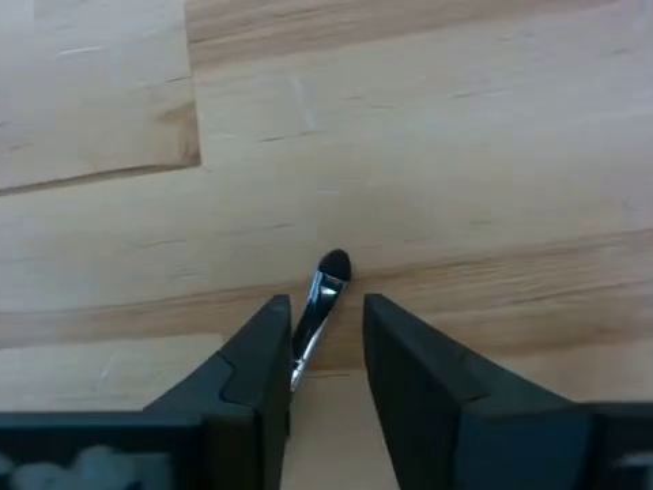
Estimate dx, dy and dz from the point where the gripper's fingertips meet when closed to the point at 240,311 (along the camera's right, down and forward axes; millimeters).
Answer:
(-24, -1, 2)

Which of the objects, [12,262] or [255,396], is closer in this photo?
[255,396]

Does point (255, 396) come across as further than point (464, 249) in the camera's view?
No

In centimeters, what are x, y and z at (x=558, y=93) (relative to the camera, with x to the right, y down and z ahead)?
(5.3, -3.5, 10.4)

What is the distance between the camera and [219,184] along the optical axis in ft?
0.36

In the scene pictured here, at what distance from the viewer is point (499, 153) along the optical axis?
0.11 metres

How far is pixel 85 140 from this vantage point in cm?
11.4

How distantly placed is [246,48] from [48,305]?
0.09 metres

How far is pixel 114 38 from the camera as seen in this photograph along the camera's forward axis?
112mm

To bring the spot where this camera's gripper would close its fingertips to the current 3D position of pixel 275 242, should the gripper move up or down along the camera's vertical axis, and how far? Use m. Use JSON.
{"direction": "up", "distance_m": 0.018}

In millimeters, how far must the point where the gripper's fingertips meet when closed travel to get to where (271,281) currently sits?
18

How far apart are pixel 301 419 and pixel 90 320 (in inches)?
2.46

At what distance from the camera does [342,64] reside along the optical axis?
0.11 m

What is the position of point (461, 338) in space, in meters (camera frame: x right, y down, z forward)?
(0.032, 0.022, 0.108)

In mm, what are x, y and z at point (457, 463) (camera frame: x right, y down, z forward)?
(18, 30, 63)

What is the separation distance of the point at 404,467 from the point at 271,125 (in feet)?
0.27

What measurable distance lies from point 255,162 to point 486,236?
58 millimetres

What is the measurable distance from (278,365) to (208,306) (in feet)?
0.14

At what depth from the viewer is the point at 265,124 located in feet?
0.36

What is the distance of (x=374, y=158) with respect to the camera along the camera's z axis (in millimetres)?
108

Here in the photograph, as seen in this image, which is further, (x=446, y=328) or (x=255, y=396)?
(x=446, y=328)

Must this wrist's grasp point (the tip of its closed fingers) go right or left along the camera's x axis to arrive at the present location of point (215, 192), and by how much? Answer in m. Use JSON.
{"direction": "left", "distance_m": 0.030}

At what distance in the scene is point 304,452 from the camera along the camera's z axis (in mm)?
112

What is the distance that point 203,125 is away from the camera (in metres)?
0.11

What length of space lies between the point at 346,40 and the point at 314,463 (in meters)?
0.10
